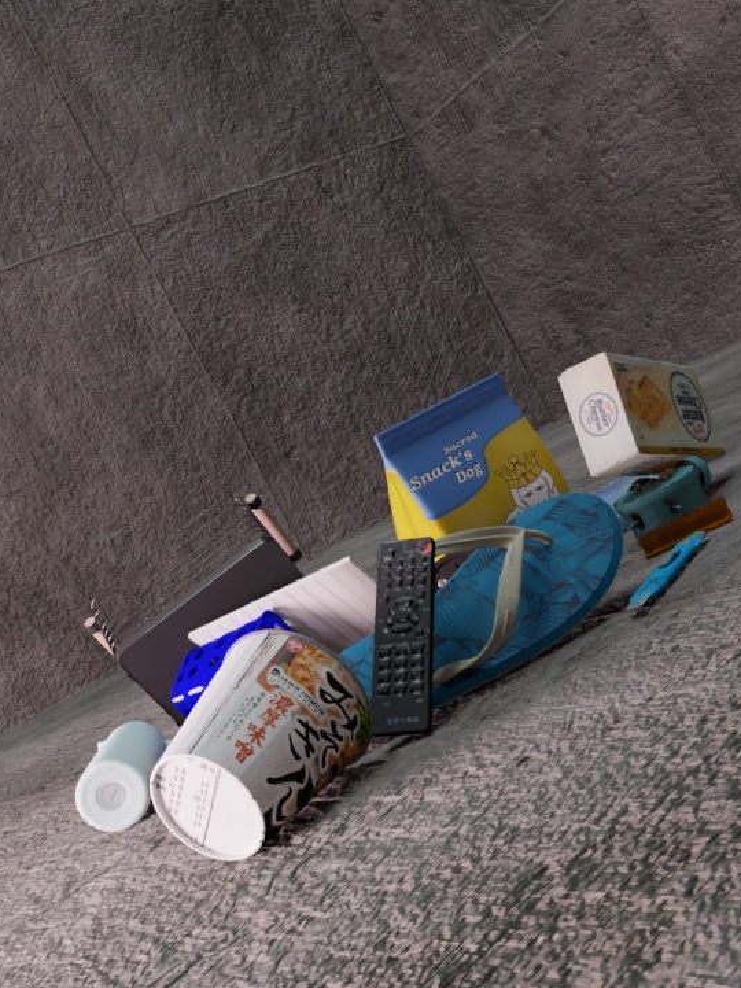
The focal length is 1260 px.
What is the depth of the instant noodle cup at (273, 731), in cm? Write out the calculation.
Opposite edges: (163, 823), (341, 660)
Physical size across the view ≈ 16.5 cm
Apparent size = sqrt((341 - 163)^2 + (823 - 660)^2) = 241 px
Distance = focal length * physical size / apparent size = 1260 * 16.5 / 241 = 86.3 cm
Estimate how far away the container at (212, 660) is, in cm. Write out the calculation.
Opposite edges: (170, 698), (274, 612)
Physical size across the view ≈ 14.0 cm
Apparent size = sqrt((274 - 170)^2 + (698 - 612)^2) = 135 px
Distance = focal length * physical size / apparent size = 1260 * 14.0 / 135 = 130.7 cm
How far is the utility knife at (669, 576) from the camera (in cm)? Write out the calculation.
Opposite edges: (703, 532), (631, 611)
Physical size across the view ≈ 8.5 cm
Apparent size = sqrt((703 - 631)^2 + (611 - 532)^2) = 107 px
Distance = focal length * physical size / apparent size = 1260 * 8.5 / 107 = 100.1 cm
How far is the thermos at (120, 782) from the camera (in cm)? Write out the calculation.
Opposite edges: (132, 720), (104, 832)
Physical size across the view ≈ 11.0 cm
Apparent size = sqrt((132 - 104)^2 + (832 - 720)^2) = 115 px
Distance = focal length * physical size / apparent size = 1260 * 11.0 / 115 = 120.5 cm
